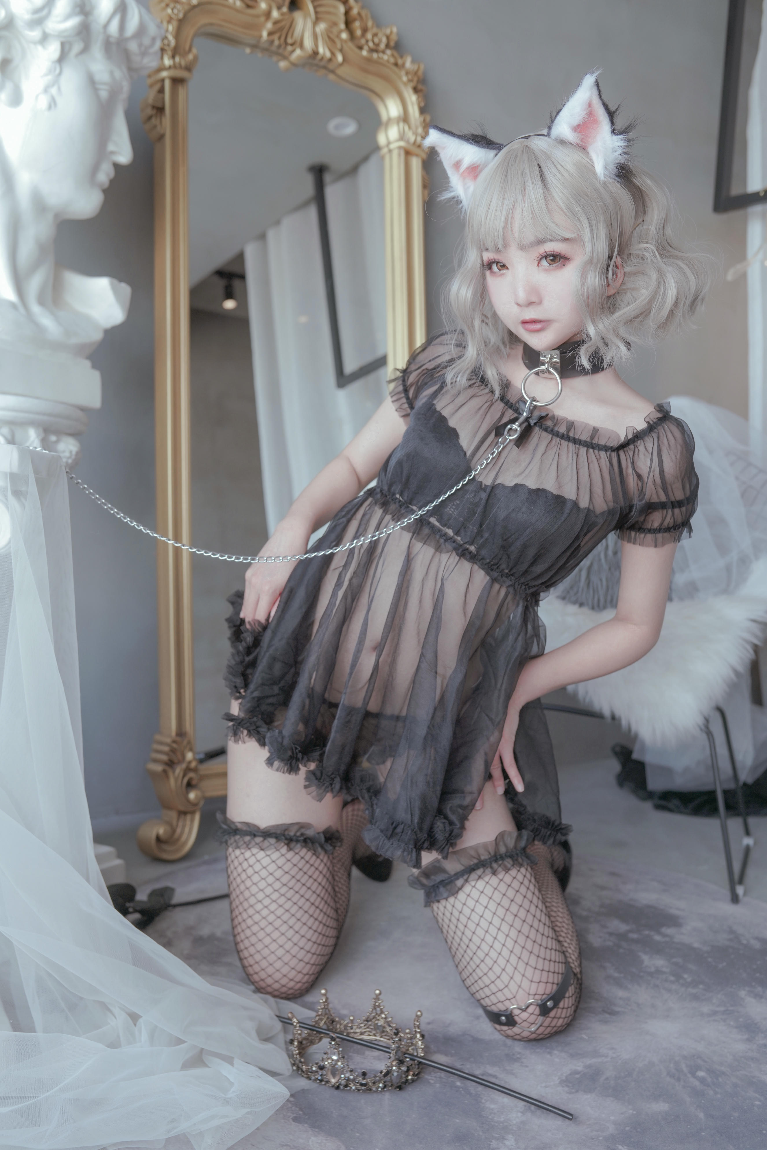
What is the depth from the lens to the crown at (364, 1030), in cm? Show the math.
Opposite edges: (289, 1043), (423, 1043)
Physical size parallel to the image plane ~ 15.6 cm
Apparent size = 423 - 289 = 134 px
Focal length ~ 1120 px
Distance from the camera = focal length * physical size / apparent size = 1120 * 15.6 / 134 = 130.4 cm
